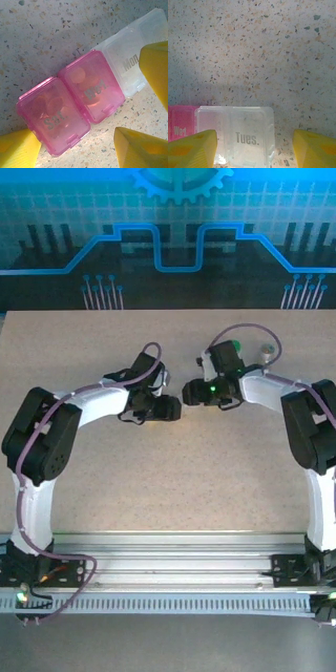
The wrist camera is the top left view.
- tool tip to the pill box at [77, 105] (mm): 26
